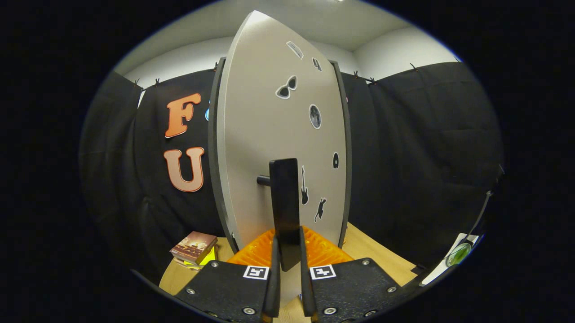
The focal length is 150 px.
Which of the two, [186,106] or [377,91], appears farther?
[377,91]

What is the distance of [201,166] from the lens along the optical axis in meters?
0.642

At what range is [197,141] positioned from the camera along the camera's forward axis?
0.637 metres

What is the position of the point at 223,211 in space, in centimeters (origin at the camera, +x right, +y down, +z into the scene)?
(-17.2, 12.8, 32.7)

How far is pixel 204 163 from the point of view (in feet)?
2.115

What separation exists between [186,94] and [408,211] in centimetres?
172.0

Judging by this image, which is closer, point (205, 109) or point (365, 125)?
point (205, 109)

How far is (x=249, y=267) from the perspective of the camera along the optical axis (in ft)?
0.217

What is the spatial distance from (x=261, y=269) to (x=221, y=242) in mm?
800

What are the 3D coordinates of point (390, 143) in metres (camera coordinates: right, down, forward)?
(0.743, -0.203, 0.920)

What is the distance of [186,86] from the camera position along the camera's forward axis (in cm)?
62.0

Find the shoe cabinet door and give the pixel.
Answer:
(269,135)

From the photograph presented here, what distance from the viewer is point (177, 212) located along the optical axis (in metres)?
0.636

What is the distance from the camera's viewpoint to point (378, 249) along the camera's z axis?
54.1cm

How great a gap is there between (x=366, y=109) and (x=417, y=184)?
0.745 m

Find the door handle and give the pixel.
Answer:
(285, 202)

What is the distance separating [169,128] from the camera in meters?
0.603

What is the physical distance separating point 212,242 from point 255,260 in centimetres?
63.7

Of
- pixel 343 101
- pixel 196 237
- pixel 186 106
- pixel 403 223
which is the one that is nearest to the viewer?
pixel 343 101
